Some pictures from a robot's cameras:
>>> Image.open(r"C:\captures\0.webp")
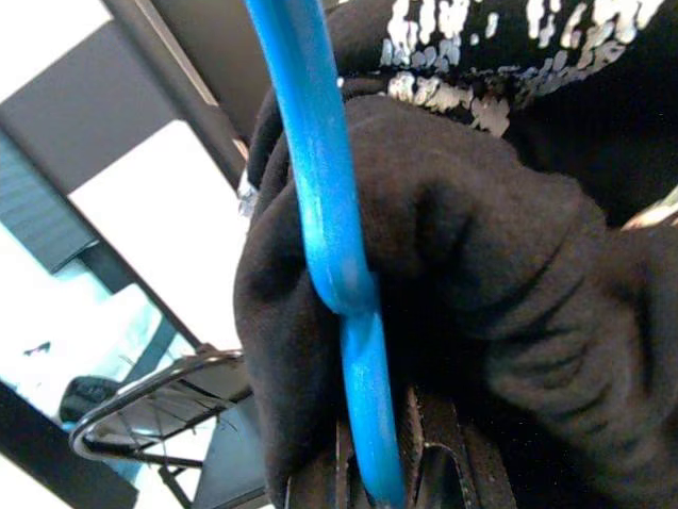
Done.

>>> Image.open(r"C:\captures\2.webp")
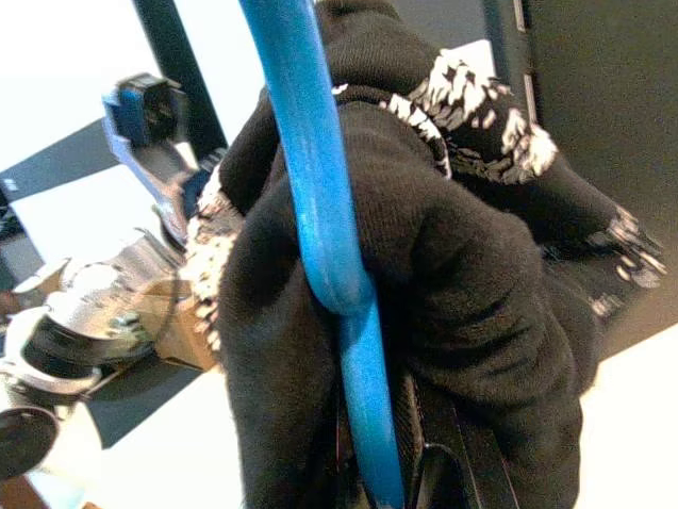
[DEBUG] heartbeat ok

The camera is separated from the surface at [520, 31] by 92.3 cm.
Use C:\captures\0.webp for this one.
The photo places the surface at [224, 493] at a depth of 86.6 cm.
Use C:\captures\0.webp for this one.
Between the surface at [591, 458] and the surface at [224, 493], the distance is 94.0 cm.
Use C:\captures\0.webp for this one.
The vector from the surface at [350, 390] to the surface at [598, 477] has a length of 6.5 cm.
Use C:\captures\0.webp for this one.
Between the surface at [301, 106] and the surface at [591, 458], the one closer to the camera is the surface at [301, 106].
